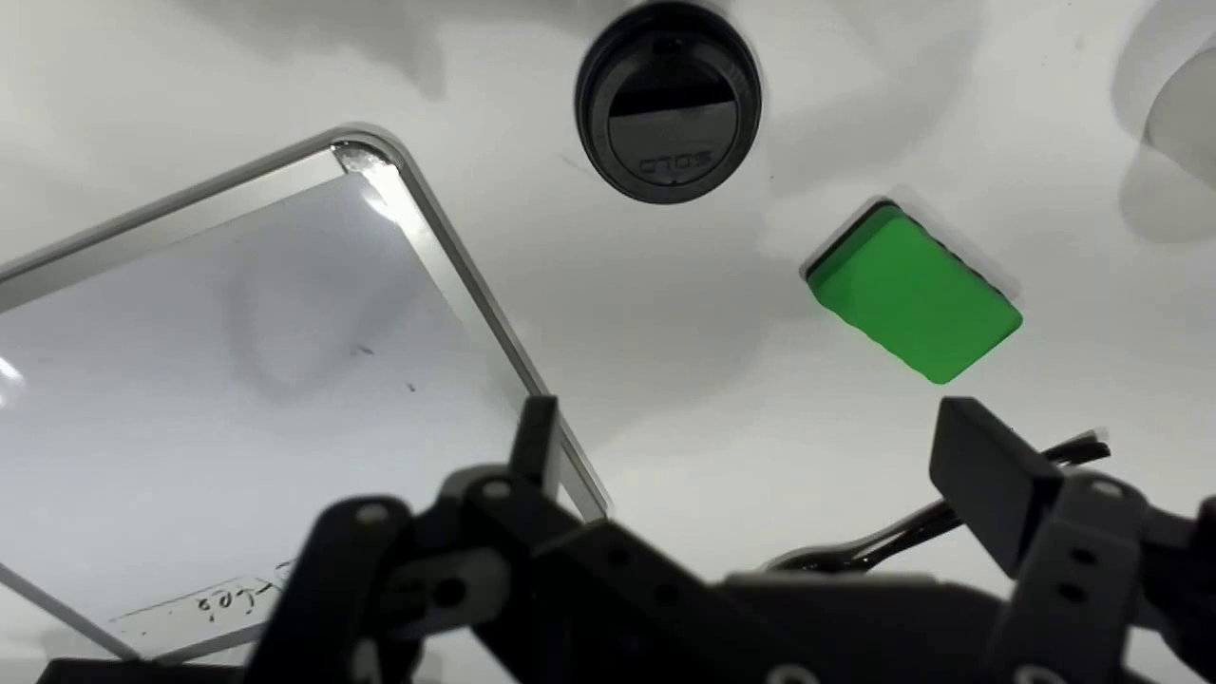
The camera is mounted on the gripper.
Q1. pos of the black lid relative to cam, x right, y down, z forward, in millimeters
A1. (22, -105, 275)

